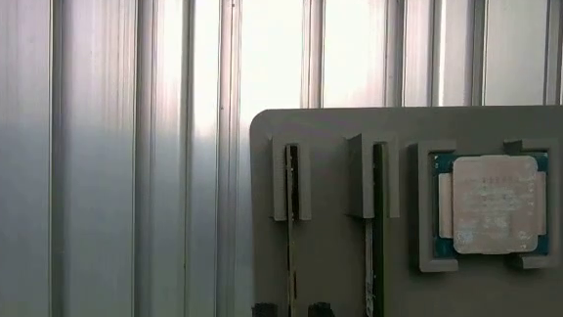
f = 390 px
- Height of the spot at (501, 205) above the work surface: 0.021 m
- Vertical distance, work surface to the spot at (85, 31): 0.000 m
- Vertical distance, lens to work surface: 0.183 m
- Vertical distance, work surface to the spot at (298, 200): 0.026 m
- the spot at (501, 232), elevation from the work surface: 0.020 m
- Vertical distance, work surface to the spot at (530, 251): 0.017 m
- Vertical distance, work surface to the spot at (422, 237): 0.018 m
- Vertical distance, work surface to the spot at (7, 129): 0.000 m
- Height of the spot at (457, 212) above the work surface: 0.021 m
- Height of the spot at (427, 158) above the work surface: 0.018 m
